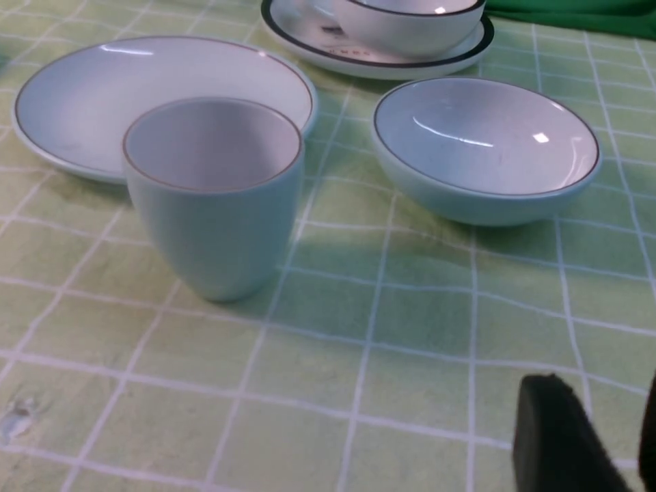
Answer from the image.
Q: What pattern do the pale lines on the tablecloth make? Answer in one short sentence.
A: The pale lines make a grid of squares.
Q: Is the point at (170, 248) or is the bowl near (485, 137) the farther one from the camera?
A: bowl near (485, 137)
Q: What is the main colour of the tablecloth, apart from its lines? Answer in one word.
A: Green
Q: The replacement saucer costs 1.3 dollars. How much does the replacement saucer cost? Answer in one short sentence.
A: The replacement saucer costs 1.3 dollars.
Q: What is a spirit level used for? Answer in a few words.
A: Checking if a surface is level
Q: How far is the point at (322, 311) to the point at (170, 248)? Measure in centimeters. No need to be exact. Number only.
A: 8
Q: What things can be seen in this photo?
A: There is a cup, some plates and bowls on a checked tablecloth, and dark gripper parts at the edge.
